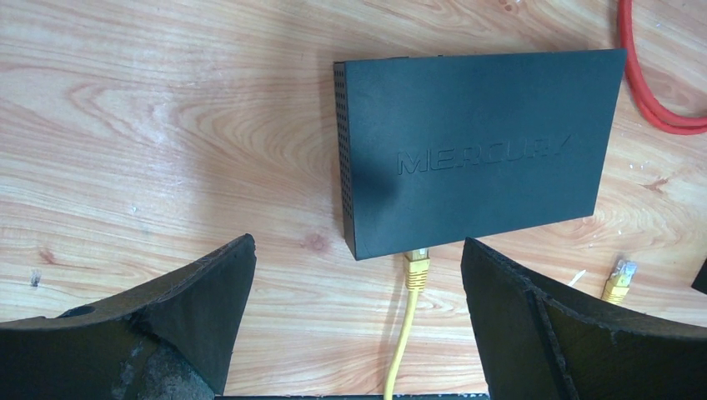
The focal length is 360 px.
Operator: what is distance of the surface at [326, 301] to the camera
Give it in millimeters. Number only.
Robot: 226
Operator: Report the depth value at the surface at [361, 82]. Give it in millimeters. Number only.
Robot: 160
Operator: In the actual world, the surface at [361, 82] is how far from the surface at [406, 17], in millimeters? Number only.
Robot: 50
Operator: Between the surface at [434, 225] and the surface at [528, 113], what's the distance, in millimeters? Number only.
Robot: 77
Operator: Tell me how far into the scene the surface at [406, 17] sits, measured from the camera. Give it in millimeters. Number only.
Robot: 180
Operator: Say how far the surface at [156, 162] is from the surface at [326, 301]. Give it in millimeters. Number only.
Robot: 124
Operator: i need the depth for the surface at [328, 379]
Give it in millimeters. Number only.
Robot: 249
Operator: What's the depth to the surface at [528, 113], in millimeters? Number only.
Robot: 190
